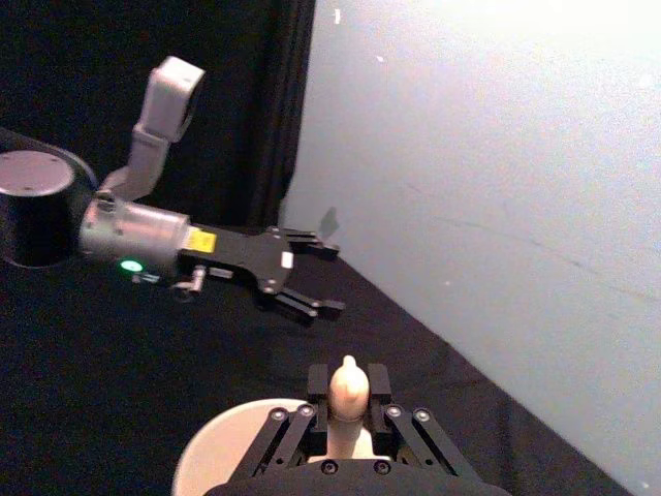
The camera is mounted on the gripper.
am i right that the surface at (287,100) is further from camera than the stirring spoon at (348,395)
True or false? true
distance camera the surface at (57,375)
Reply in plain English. The surface at (57,375) sits 36.3 centimetres from the camera.
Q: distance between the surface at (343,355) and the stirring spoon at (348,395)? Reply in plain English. The real-world distance between the surface at (343,355) and the stirring spoon at (348,395) is approximately 35.4 centimetres.
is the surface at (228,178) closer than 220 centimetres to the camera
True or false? true
